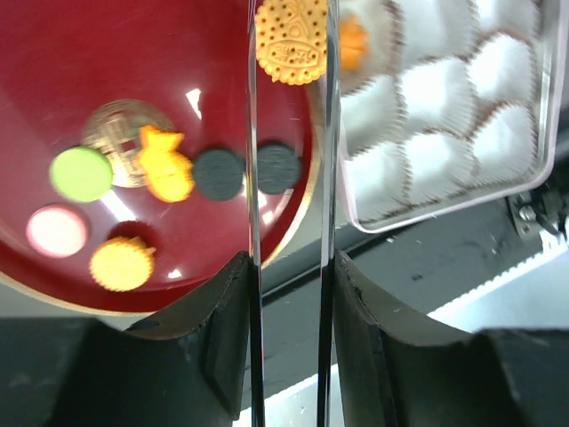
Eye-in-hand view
If you slide a sheet of paper down over the printed photo from its top edge, which of the green round cookie at (80, 173) or the round tan-orange dotted cookie at (291, 43) gets hidden first? -> the round tan-orange dotted cookie
If a bug swapped left and right in a detector, which object would it wrongly call the left one, the pink round cookie at (56, 229) or the orange shaped cookie at (164, 165)? -> the orange shaped cookie
Would nudging the orange round cookie at (122, 263) rightward in the camera's view give it more room from the round tan-orange dotted cookie at (291, 43)? -> no
In a frame centered on the pink round cookie at (56, 229) with image x pointing right, is the x coordinate of the orange shaped cookie at (164, 165) positive or negative? -> positive
If this photo were flipped top to bottom, would the green round cookie at (80, 173) appear to the right or left of the round tan-orange dotted cookie at (291, 43)? -> left
If the image were cropped to keep only x >= width / 2, would the orange round cookie at (122, 263) be cut out? -> yes
